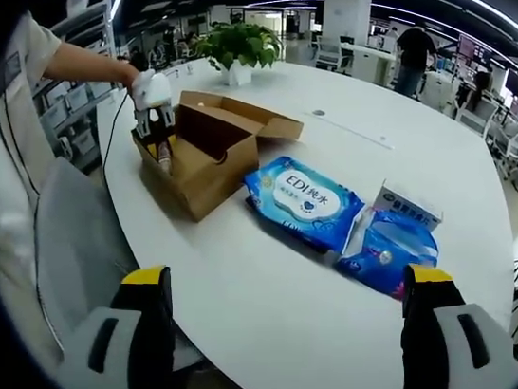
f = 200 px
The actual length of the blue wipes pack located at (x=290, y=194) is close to 0.17 metres.
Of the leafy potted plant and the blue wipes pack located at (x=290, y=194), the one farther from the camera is the leafy potted plant.
